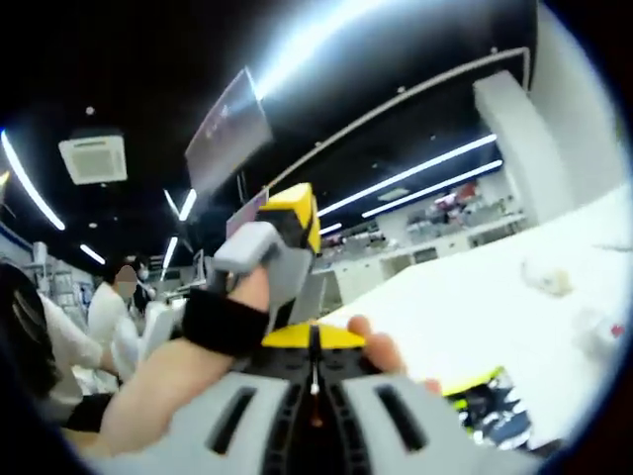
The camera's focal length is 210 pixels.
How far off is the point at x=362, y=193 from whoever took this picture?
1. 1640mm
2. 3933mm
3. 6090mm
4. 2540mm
2. 3933mm
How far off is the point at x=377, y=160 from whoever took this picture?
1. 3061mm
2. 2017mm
1. 3061mm
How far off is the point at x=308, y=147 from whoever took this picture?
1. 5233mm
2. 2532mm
2. 2532mm
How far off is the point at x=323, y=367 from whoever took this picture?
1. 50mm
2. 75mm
2. 75mm
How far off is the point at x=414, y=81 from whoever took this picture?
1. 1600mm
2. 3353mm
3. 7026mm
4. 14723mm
1. 1600mm
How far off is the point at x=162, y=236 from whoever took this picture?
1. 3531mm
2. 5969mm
1. 3531mm
